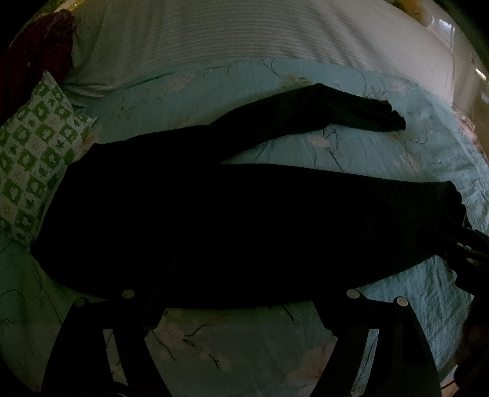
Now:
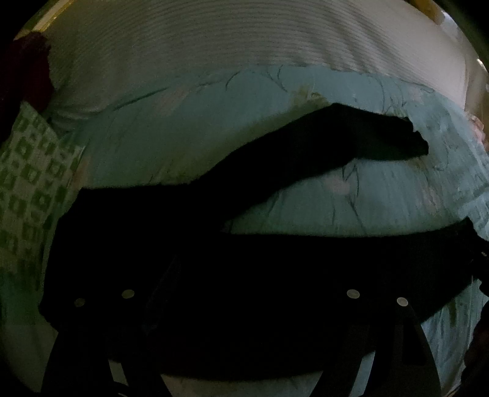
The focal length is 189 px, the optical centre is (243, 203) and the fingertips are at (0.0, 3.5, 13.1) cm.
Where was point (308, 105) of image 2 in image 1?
[295, 85]
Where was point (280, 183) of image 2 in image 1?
[268, 135]
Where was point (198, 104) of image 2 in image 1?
[202, 84]
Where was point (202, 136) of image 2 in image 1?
[204, 107]
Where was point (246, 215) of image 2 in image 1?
[238, 156]
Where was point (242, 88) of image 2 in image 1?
[241, 72]
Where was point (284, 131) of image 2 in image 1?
[273, 100]
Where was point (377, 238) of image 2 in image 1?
[355, 177]
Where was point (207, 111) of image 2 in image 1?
[210, 88]
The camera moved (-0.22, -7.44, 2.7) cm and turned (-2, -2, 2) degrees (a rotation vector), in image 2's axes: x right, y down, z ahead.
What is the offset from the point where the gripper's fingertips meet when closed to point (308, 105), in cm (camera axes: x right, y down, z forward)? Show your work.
Match in image 1: (295, 85)
Lens distortion: too large to triangulate
Depth by eye ≈ 23.8 cm
Right of the camera ≈ 9.6 cm
Down from the camera ≈ -14.4 cm
From the fingertips = (right, down, depth) − fingertips = (9.6, -14.4, 23.8) − (0.0, 3.5, 13.1) = (9.6, -17.9, 10.7) cm
Between the fingers? no
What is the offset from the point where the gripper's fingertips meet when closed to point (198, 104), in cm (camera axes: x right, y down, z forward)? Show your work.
Match in image 1: (202, 84)
Lens distortion: too large to triangulate
Depth by eye ≈ 26.7 cm
Right of the camera ≈ -7.2 cm
Down from the camera ≈ -15.9 cm
From the fingertips = (right, down, depth) − fingertips = (-7.2, -15.9, 26.7) − (0.0, 3.5, 13.1) = (-7.2, -19.4, 13.6) cm
Between the fingers? no
